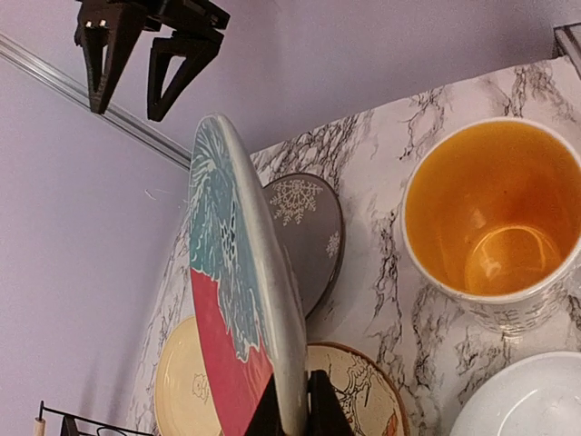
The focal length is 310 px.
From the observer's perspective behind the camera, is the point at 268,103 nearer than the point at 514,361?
No

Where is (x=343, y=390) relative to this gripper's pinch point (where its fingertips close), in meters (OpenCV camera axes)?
(0.038, 0.083, 0.133)

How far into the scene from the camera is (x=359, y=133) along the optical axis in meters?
0.366

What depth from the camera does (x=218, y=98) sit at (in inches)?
18.81

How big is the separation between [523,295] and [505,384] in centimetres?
8.2

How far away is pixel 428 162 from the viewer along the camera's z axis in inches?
5.48

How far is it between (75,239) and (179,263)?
8.88 inches

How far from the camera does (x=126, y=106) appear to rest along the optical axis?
1.793 feet

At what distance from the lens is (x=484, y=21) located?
243mm

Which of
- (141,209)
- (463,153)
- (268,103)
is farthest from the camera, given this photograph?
(141,209)

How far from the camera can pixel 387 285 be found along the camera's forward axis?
256mm

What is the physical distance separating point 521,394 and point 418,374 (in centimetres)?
8.5

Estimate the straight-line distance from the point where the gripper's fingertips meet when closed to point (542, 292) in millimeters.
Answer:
94

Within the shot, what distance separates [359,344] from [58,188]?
604 millimetres

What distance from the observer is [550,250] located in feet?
0.530

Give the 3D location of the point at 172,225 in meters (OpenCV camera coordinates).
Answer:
(-0.279, 0.003, 0.659)

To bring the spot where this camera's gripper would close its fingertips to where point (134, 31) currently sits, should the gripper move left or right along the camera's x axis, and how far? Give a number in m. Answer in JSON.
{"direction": "left", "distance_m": 0.101}

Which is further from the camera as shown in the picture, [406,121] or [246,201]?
[406,121]

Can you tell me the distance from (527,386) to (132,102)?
2.306 ft

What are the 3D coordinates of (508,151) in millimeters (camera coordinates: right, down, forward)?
(105, -36, 123)

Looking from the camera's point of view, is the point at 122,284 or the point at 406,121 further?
the point at 122,284

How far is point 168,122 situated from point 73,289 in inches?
15.47

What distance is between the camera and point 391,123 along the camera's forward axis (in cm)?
33.4

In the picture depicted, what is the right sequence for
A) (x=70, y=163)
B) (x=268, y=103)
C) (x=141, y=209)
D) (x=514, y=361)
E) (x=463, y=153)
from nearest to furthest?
(x=463, y=153)
(x=514, y=361)
(x=268, y=103)
(x=70, y=163)
(x=141, y=209)

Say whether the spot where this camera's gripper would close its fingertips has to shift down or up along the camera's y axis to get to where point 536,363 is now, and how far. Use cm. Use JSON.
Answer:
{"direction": "down", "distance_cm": 2.1}

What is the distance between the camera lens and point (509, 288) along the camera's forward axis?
0.580 ft

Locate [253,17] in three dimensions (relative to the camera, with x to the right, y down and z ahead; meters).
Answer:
(-0.052, -0.256, 0.319)
